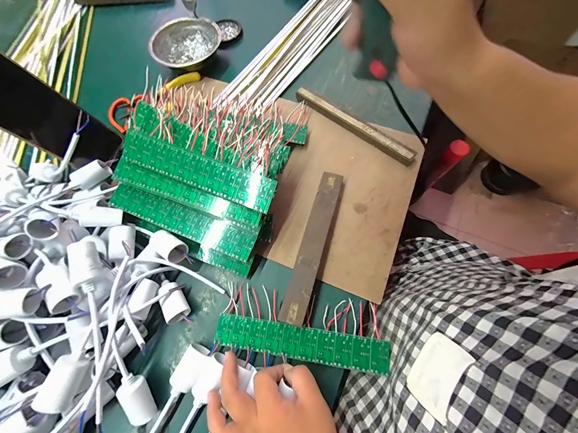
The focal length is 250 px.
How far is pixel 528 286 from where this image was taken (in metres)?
0.21

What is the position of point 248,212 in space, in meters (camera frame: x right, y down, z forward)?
(-0.048, -0.005, 0.293)

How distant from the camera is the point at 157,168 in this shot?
0.986ft

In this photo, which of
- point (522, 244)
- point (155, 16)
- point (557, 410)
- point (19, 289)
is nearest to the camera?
point (557, 410)

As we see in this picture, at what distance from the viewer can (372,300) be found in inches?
12.13

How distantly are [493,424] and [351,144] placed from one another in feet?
1.09

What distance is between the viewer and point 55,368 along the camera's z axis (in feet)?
0.79

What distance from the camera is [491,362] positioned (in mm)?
177

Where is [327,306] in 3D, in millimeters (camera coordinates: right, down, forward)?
(49, 114, 310)

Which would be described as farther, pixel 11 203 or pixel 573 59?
pixel 573 59

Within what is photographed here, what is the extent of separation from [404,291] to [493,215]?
3.141 feet

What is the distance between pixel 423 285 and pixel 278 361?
209 mm

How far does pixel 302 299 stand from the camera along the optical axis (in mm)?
293

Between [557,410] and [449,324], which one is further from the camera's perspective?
[449,324]

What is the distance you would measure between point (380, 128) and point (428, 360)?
12.09 inches

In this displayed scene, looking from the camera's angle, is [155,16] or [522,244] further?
[522,244]

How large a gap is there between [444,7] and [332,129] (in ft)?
0.75

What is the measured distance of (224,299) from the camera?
0.32 meters

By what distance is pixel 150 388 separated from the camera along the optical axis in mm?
283

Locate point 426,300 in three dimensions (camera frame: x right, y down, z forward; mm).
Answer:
(149, 91, 266)

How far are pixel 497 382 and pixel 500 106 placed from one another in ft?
0.72

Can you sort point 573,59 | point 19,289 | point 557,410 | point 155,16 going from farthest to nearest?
point 573,59
point 155,16
point 19,289
point 557,410

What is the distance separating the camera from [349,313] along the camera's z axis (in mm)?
307
